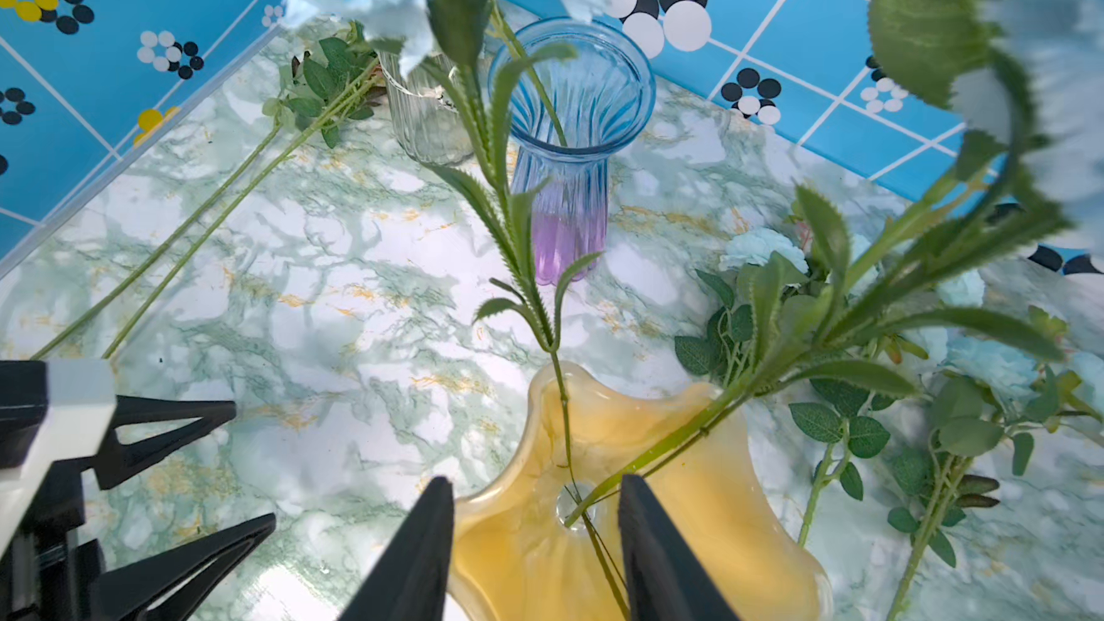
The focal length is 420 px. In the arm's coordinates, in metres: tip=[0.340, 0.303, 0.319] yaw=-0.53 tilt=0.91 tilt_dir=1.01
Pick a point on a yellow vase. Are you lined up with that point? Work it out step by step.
Yellow vase: pixel (746, 478)
Going straight down, the gripper lands at: (517, 489)
Gap right in the image ≈ 0.097 m
Gap up in the image ≈ 0.005 m
Image right, in the arm's axes = (cos(yaw), sin(yaw)) = (cos(-0.53), sin(-0.53)) = (0.863, -0.506)
Image up, in the arm's axes = (-sin(yaw), cos(yaw)) = (0.506, 0.863)
Move = gap right · image right + gap up · image up = 0.097 · (0.863, -0.506) + 0.005 · (0.506, 0.863) = (0.086, -0.045) m
New position = tip + move = (0.340, 0.303) + (0.086, -0.045) = (0.426, 0.258) m
Length of the move = √(0.086² + (-0.045)²) = 0.097 m
Lined up (within 0.02 m)? 0.097 ≥ 0.02, so no
